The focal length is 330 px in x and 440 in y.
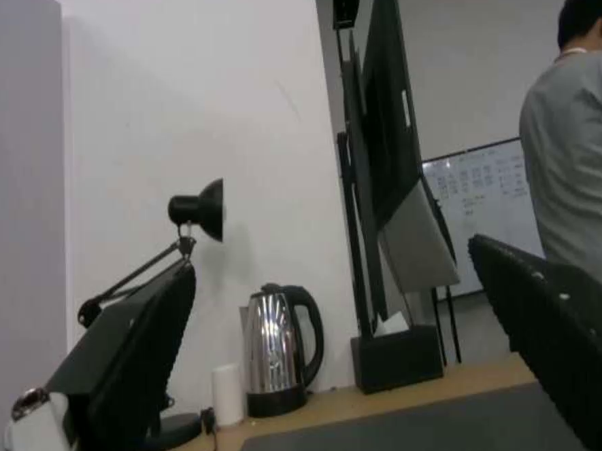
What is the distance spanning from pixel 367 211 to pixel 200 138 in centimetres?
56.4

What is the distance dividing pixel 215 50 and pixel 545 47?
3.328 meters

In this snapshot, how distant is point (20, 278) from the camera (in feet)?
2.904

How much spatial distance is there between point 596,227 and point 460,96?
7.406 ft

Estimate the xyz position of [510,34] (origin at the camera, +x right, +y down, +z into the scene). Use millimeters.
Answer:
(1989, -1364, 3098)

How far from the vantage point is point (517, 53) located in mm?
3066

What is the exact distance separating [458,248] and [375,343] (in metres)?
2.367

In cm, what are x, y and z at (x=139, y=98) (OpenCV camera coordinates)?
(-52.8, -31.2, 107.7)

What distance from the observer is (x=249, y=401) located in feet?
2.619

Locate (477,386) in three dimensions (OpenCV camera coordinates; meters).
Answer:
(0.378, 0.258, 0.696)

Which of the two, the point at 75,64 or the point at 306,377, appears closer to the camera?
the point at 306,377

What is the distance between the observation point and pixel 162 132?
3.456 ft

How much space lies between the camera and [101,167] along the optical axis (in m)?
1.059

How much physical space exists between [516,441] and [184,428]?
2.055 feet

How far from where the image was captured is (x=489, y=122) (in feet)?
9.938

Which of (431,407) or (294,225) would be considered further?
(294,225)

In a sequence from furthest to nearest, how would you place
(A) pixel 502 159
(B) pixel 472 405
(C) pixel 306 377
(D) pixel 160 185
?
(A) pixel 502 159 > (D) pixel 160 185 > (C) pixel 306 377 > (B) pixel 472 405

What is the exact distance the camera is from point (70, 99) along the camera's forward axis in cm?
110.4

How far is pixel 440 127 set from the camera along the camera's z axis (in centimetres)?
310.2

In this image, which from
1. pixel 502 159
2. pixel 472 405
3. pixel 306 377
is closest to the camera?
pixel 472 405

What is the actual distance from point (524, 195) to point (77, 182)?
319.4cm

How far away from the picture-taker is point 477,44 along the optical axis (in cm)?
313.6

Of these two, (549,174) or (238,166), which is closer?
(238,166)
